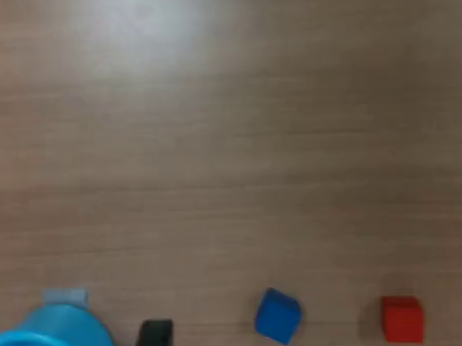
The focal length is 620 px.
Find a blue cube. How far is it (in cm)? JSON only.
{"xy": [279, 310], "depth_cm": 44.5}
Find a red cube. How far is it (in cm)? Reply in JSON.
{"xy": [402, 314], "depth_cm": 43.9}
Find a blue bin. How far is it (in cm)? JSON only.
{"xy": [57, 333], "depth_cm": 41.9}
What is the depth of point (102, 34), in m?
0.47
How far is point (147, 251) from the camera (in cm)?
47.6
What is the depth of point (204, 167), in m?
0.47
